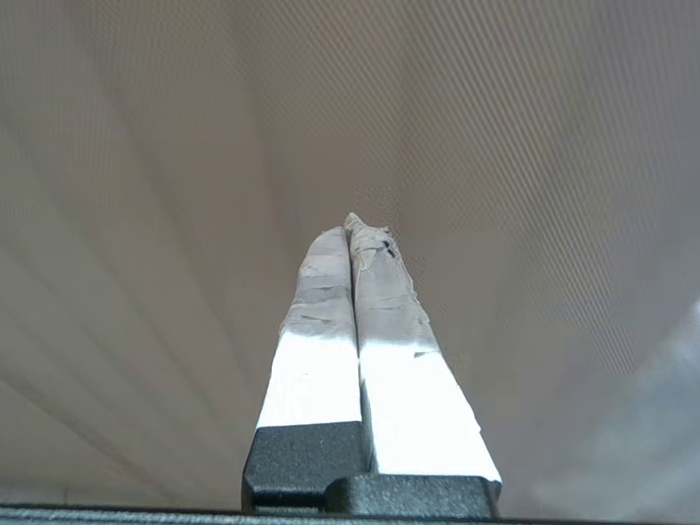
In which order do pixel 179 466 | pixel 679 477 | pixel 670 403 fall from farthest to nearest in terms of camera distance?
pixel 179 466 > pixel 679 477 > pixel 670 403

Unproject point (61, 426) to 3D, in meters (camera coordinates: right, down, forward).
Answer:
(-0.291, 0.166, 0.446)

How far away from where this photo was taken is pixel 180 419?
0.409m

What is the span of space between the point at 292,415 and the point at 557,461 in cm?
41.0

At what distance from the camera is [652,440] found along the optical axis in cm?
35.8

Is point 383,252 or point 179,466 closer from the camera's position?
point 383,252

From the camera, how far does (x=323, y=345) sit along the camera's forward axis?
0.309 feet

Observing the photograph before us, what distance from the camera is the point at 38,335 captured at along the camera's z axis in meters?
0.343

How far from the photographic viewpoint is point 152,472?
21.59 inches

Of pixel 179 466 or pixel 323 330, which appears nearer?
pixel 323 330

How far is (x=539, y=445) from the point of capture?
0.407m

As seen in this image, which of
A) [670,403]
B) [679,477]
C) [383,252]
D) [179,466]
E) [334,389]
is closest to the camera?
[334,389]

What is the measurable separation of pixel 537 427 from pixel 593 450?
4.3 centimetres

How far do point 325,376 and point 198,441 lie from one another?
41.8 centimetres

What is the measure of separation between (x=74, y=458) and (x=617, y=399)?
57.0 centimetres

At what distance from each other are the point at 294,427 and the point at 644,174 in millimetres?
222

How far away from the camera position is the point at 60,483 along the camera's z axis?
65.1 centimetres

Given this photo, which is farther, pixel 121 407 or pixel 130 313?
pixel 121 407

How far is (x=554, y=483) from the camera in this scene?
44.7cm

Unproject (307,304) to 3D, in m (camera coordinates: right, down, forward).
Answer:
(-0.010, 0.009, 0.106)

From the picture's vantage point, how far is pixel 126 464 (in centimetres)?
53.1

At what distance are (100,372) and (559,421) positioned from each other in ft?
1.189

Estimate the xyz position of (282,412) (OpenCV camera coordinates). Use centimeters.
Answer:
(-1.2, 2.6, 8.0)
